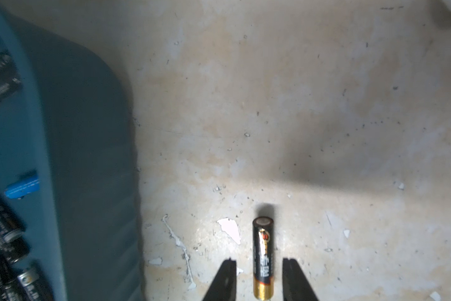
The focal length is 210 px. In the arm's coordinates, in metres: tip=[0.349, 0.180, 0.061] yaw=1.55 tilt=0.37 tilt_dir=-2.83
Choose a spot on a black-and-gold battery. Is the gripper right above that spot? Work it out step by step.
Black-and-gold battery: at (263, 244)
Going straight down, the gripper lands at: (264, 232)
Gap right in the image ≈ -0.001 m
Gap up in the image ≈ -0.007 m
Image right, in the arm's axes = (cos(yaw), sin(yaw)) = (cos(1.55), sin(1.55)) = (0.021, 1.000)
Image up, in the arm's axes = (-sin(yaw), cos(yaw)) = (-1.000, 0.021)
Move = gap right · image right + gap up · image up = -0.001 · (0.021, 1.000) + (-0.007) · (-1.000, 0.021) = (0.007, -0.001) m
Goal = tip + move = (0.349, 0.180) + (0.007, -0.001) = (0.356, 0.179) m
Length of the move = √(0.007² + (-0.001)²) = 0.007 m
Lined up (within 0.02 m)? 0.007 < 0.02, so yes
